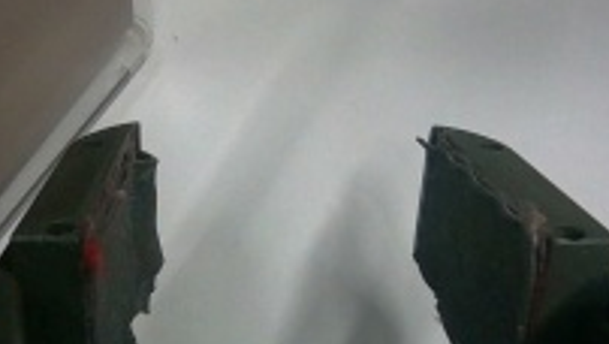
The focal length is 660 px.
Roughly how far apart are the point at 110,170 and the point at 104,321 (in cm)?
1.9

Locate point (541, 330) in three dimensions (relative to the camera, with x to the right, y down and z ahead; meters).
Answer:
(0.025, 0.017, 0.075)

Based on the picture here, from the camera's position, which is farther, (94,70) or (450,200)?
(94,70)

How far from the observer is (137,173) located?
0.297ft

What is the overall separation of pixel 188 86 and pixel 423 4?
0.216 feet

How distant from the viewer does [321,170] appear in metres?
0.14

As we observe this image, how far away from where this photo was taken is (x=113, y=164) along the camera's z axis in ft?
0.28

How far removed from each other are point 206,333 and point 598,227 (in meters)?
0.07

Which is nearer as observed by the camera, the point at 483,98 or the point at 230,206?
the point at 230,206

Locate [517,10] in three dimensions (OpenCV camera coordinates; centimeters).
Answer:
(5.4, -4.2, 17.5)

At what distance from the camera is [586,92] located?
16.2 cm

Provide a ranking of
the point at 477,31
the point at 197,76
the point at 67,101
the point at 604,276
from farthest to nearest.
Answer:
the point at 477,31
the point at 197,76
the point at 67,101
the point at 604,276

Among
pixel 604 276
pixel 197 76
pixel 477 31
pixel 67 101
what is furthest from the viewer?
pixel 477 31

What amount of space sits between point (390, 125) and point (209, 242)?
50mm

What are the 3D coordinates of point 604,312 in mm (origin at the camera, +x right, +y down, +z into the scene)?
(32, 15, 75)

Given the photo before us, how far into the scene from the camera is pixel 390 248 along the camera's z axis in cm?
13.1

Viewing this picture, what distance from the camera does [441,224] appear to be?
93 mm

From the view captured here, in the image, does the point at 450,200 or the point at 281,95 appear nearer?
the point at 450,200

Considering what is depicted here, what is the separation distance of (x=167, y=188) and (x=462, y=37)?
84 mm

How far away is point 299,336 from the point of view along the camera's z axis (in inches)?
4.68

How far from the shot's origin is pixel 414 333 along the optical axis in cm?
12.3

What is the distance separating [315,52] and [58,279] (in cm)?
10.3

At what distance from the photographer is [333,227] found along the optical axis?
0.13m
